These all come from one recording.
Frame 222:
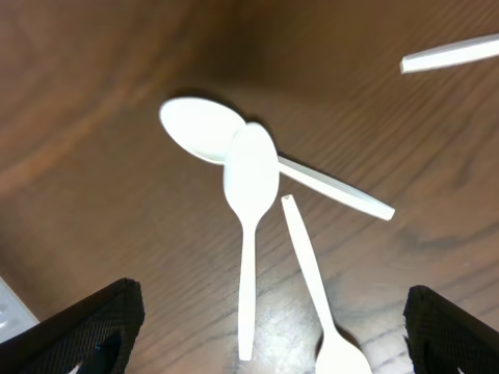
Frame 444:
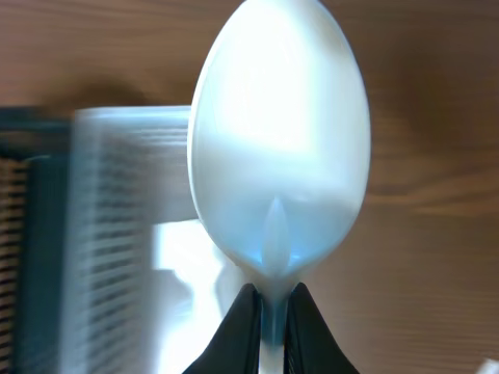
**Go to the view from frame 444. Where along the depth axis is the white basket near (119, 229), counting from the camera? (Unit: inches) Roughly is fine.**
It's roughly 13 in from the lens.

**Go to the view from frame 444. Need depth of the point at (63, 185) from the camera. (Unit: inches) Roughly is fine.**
About 14 in.

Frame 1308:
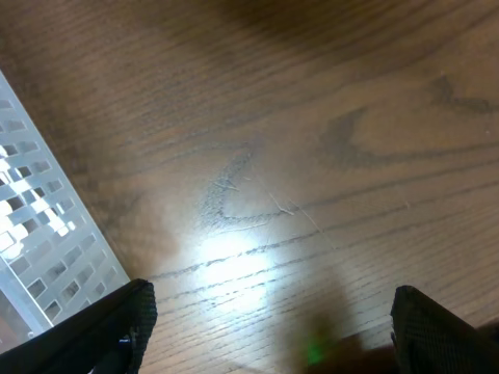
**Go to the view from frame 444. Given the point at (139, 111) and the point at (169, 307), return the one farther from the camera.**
The point at (169, 307), I'd say.

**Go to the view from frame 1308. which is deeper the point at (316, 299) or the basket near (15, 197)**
The point at (316, 299) is deeper.

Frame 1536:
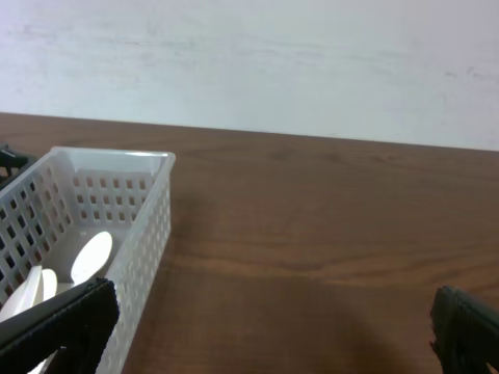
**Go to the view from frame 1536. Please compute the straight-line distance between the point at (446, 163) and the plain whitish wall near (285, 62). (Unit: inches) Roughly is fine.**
That's roughly 12 in.

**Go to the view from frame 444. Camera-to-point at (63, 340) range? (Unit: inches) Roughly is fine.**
Close to 14 in.

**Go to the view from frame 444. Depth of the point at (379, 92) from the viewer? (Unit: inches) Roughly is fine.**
12 in from the camera.

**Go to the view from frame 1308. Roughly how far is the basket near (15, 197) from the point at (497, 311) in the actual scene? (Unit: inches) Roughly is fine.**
Best guess: 13 in.

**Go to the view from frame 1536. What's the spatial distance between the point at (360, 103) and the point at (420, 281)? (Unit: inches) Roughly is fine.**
My estimate is 13 in.

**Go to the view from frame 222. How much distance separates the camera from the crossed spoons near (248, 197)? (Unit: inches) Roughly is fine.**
Somewhere near 9 in.

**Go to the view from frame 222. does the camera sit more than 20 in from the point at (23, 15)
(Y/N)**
N

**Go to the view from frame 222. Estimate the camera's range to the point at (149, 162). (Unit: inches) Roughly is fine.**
Maybe 9 in.

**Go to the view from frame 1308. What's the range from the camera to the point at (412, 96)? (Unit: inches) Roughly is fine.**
I'd say 8 in.

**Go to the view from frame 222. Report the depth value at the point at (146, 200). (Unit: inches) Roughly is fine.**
Close to 10 in.

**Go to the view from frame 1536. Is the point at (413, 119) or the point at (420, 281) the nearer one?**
It's the point at (420, 281).

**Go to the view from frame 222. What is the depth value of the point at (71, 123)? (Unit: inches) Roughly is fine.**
The camera is 10 in from the point at (71, 123).

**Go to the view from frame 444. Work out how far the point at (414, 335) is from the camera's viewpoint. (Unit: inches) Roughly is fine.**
Close to 12 in.

